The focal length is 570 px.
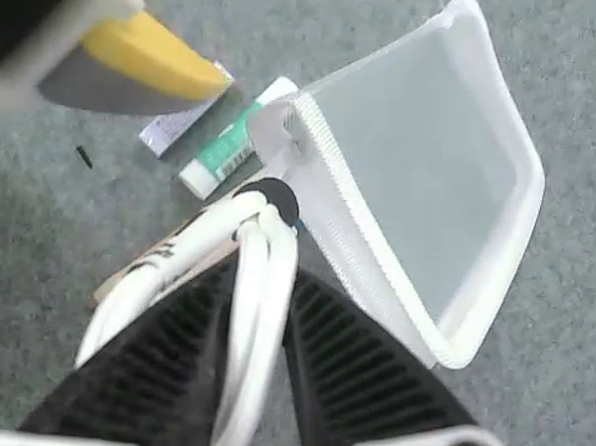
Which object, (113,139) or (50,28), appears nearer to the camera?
(50,28)

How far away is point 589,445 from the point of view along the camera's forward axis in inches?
14.66

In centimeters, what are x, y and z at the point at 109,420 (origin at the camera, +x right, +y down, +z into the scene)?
(-2.8, 2.9, 8.6)

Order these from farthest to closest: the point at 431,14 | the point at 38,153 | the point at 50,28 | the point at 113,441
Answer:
the point at 431,14 > the point at 38,153 > the point at 50,28 > the point at 113,441

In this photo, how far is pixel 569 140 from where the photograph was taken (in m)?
0.375

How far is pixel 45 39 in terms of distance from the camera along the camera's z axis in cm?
11.7

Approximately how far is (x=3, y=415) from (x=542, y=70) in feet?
1.225

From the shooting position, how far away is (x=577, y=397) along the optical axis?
0.371 metres

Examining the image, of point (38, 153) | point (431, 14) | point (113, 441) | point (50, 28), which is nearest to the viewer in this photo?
point (113, 441)

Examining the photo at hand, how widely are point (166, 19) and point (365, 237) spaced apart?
0.187 m

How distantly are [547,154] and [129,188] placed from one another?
26.3 centimetres

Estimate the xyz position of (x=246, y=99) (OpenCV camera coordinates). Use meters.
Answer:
(-0.029, -0.071, 0.321)

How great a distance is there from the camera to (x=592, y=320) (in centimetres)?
37.6

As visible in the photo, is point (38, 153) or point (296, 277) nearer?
point (296, 277)

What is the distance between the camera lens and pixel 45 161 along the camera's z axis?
0.962ft

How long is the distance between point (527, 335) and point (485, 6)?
0.692ft

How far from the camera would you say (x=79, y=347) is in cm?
29.7

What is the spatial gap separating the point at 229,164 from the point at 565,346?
24.4 cm

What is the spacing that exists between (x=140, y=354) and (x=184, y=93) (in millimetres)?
75

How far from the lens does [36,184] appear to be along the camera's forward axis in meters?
0.292

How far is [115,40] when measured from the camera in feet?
0.407

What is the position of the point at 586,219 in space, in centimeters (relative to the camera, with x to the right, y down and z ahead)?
(19.0, -0.3, 37.7)
